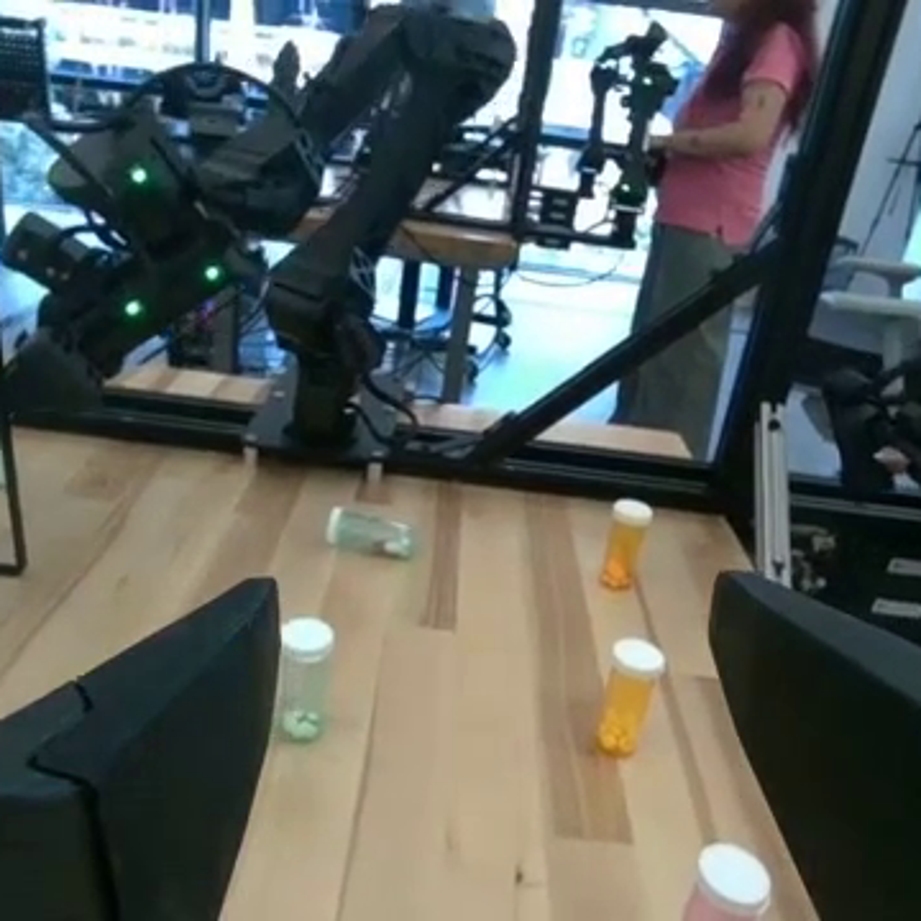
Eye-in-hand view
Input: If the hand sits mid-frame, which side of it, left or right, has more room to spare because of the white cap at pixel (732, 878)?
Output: left
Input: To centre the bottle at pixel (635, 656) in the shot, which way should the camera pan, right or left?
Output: right
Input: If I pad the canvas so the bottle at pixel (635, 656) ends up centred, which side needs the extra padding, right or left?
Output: right
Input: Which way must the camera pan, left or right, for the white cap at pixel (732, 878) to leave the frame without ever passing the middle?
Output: left
